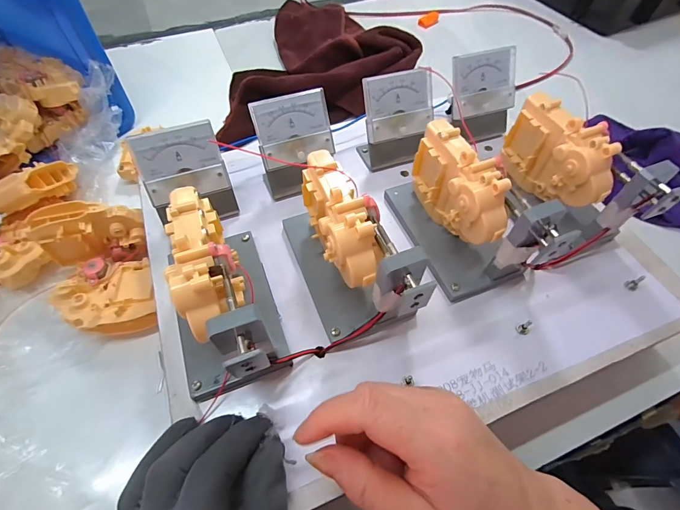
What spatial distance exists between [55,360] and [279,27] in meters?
0.581

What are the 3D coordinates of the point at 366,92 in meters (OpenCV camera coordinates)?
(0.024, -0.144, 0.319)

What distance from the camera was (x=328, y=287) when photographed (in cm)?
27.7

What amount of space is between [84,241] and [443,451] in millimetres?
344

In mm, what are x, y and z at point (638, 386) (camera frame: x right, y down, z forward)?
(265, 117, 321)

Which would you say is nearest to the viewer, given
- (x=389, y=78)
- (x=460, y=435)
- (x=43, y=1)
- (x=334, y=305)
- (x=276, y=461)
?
(x=460, y=435)

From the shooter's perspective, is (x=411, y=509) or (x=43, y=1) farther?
(x=43, y=1)

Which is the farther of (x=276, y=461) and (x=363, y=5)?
(x=363, y=5)

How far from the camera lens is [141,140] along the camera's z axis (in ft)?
0.887

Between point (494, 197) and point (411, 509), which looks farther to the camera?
point (494, 197)

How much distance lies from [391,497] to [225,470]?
8.6 cm

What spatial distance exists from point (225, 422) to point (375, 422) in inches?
3.95

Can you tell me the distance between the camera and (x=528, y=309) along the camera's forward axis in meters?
0.278

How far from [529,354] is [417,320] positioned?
0.081m

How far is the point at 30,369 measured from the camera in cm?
30.3

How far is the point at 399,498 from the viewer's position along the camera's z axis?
0.575 ft

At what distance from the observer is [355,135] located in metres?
0.388

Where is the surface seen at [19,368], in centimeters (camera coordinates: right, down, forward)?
(-27.0, 9.6, 30.1)

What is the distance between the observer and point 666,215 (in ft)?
1.376

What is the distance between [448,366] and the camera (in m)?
0.254

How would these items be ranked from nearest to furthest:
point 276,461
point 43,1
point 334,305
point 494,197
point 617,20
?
point 276,461 < point 494,197 < point 334,305 < point 43,1 < point 617,20

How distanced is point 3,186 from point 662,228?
2.267 feet

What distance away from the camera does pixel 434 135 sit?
27.5 cm
